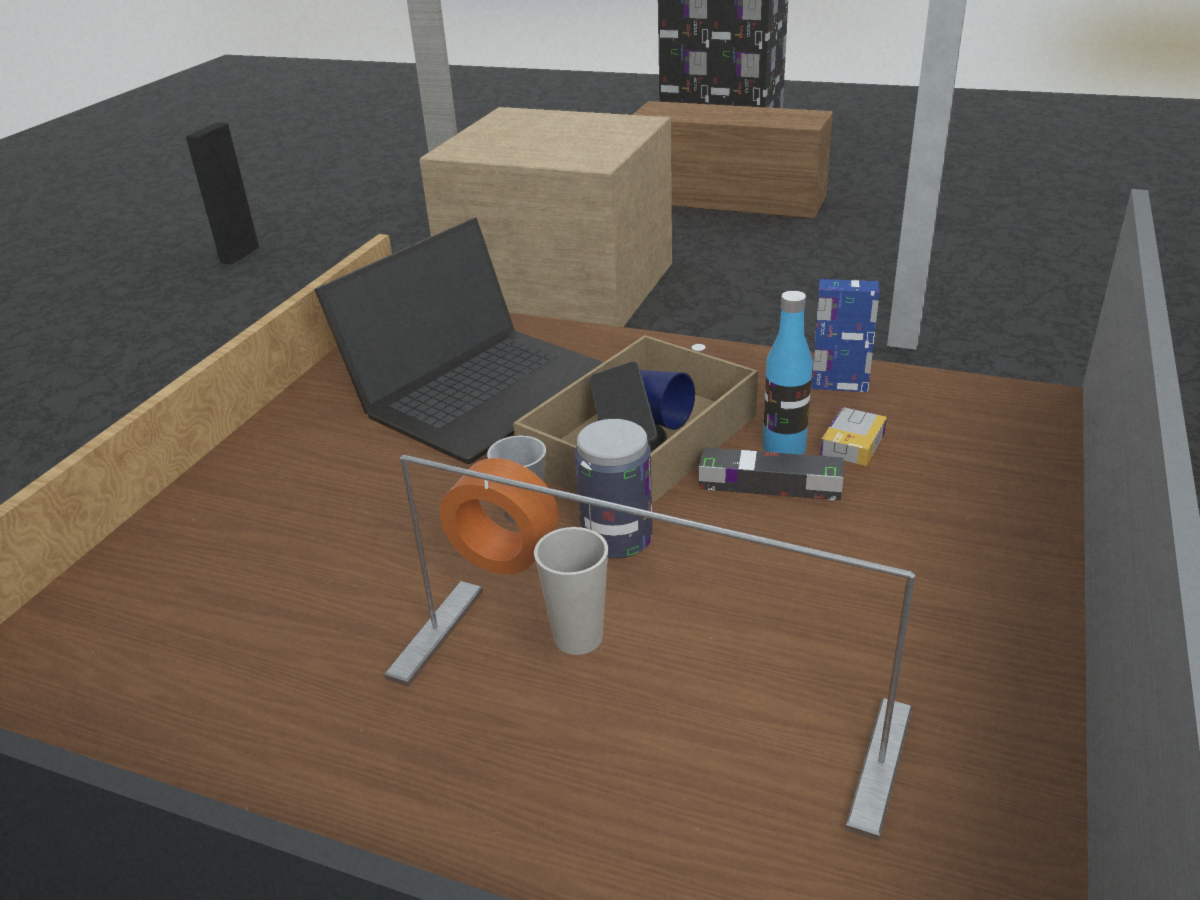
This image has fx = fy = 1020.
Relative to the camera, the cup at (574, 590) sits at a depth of 0.9 meters.
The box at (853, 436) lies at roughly 1.4 meters from the camera.
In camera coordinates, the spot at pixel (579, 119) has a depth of 3.4 meters.
